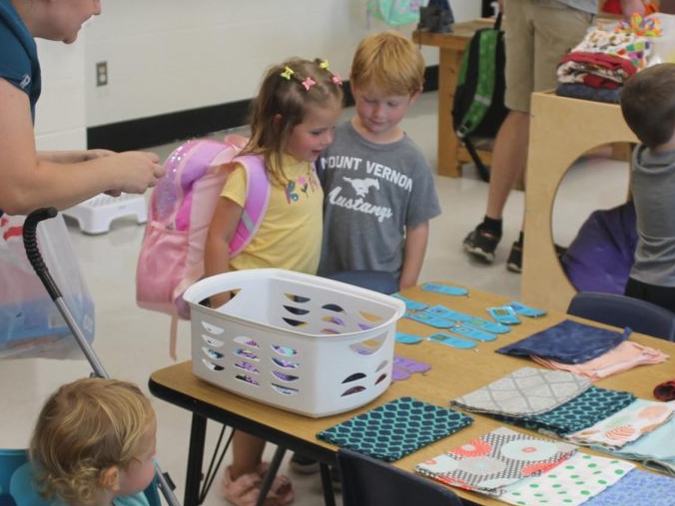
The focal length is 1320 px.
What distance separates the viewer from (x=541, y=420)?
95.8 inches

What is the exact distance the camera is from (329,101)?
10.2 feet

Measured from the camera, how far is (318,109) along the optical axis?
10.2 feet

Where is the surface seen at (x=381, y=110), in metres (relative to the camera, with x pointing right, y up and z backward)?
(0.11, 0.36, -3.32)

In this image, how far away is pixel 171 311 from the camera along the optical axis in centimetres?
334

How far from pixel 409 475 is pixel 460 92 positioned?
169 inches

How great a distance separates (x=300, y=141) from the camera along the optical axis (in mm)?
3146

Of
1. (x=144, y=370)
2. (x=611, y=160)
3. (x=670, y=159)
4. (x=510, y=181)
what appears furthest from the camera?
(x=611, y=160)

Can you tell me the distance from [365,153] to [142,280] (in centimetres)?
65

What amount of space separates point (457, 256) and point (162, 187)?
240 cm

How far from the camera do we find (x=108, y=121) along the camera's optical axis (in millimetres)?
6783

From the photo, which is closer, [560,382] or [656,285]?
[560,382]

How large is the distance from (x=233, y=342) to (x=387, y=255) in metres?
0.96

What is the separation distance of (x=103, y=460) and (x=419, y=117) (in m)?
5.89

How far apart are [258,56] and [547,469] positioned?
5512 millimetres

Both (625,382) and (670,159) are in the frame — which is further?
(670,159)

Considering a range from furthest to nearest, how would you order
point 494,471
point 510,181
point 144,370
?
point 510,181
point 144,370
point 494,471

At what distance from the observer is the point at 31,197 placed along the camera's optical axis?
7.24ft

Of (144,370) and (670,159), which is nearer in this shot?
(670,159)

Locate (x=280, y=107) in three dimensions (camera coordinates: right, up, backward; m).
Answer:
(-0.14, 0.35, -3.12)

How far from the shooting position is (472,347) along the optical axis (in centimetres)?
281

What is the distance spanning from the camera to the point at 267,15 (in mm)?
7478

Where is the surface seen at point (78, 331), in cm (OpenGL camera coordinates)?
(-47, -14, -240)
